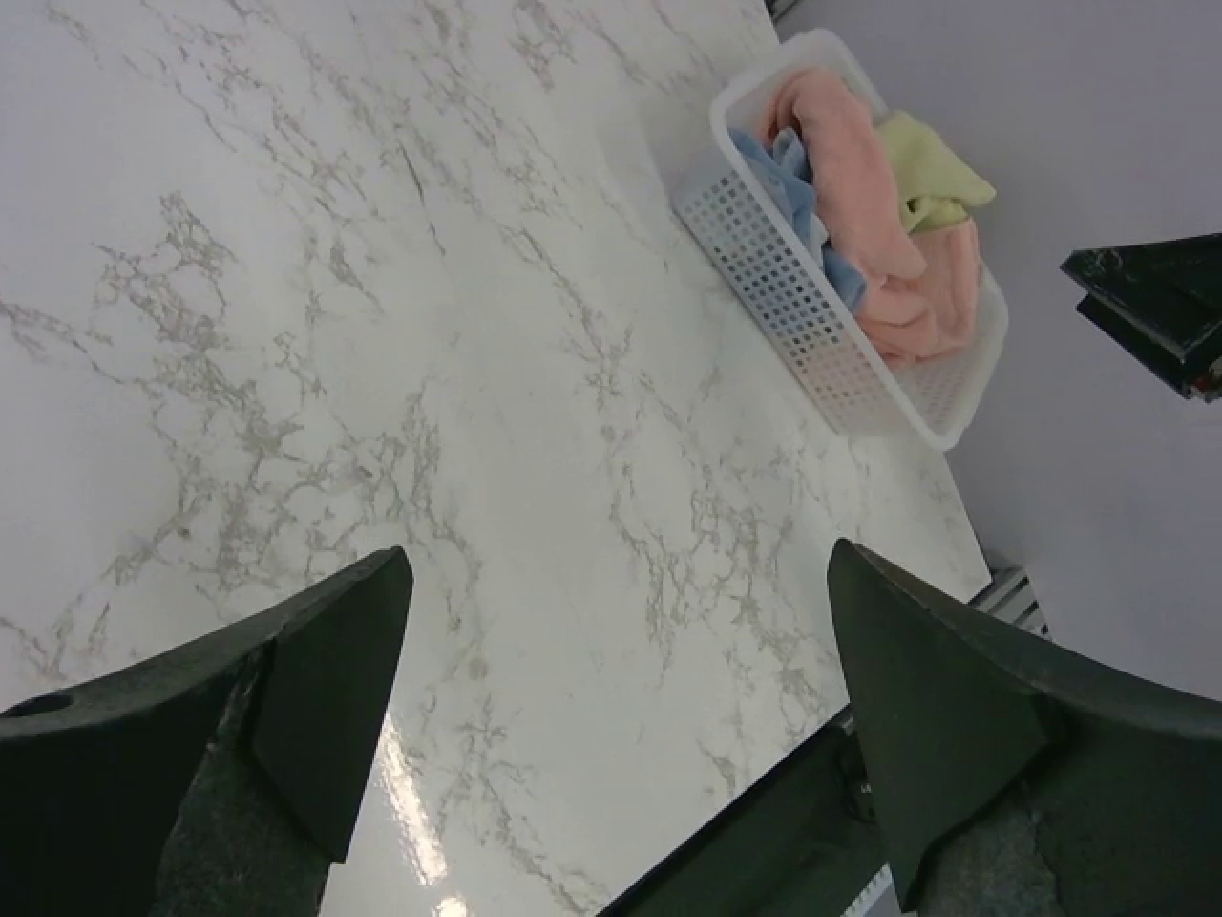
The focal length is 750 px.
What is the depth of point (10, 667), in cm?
32.5
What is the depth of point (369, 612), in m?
0.124
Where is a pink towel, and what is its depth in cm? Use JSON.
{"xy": [854, 180], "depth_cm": 61.8}
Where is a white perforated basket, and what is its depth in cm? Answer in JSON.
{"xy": [722, 205], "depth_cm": 60.5}
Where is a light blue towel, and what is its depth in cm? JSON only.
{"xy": [783, 170], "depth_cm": 58.1}
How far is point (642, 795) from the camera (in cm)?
49.5
